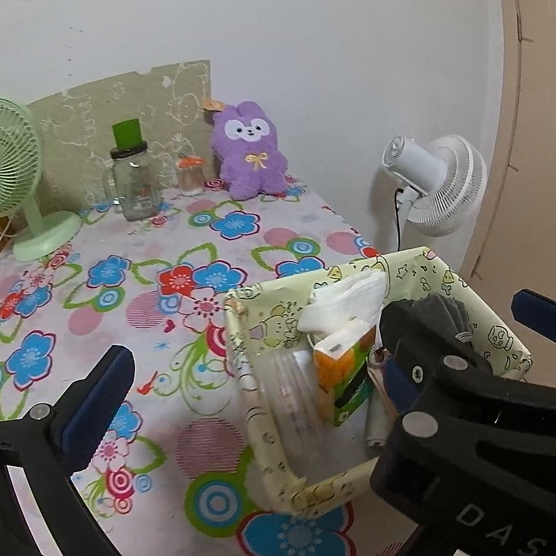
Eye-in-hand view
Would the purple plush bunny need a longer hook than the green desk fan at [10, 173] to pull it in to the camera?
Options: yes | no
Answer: yes
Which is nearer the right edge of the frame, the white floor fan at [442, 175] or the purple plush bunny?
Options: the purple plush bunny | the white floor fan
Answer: the white floor fan
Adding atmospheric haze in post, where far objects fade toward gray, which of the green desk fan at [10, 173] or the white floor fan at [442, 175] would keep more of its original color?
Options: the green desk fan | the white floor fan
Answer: the green desk fan
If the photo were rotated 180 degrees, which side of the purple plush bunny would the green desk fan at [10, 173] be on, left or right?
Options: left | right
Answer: right
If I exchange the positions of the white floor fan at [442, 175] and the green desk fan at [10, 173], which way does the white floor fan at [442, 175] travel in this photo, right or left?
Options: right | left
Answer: left
